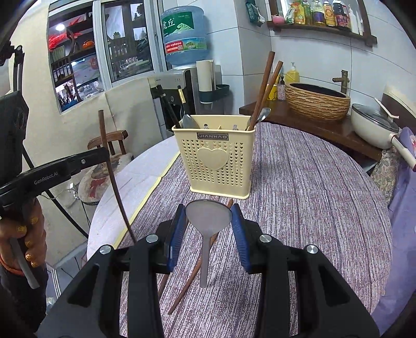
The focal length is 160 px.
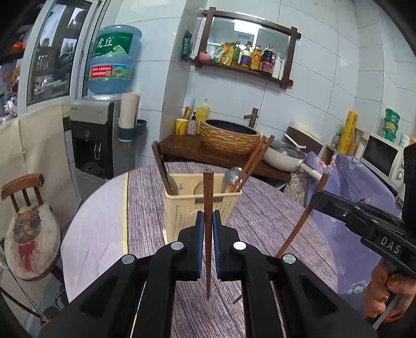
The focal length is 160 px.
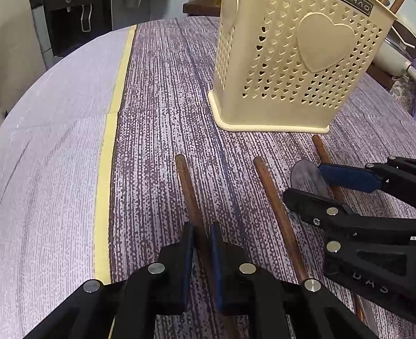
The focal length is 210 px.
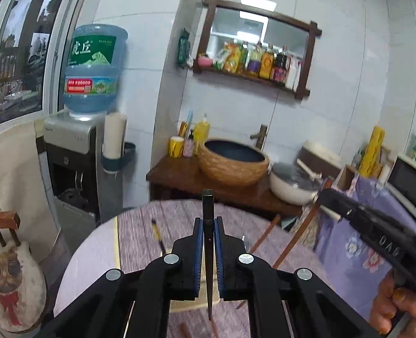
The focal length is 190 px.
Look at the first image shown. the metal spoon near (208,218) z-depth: 12.2 cm
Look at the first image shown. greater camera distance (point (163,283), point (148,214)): Point (148,214)
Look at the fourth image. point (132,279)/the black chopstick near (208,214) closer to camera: Point (132,279)
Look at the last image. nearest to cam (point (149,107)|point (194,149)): Point (149,107)
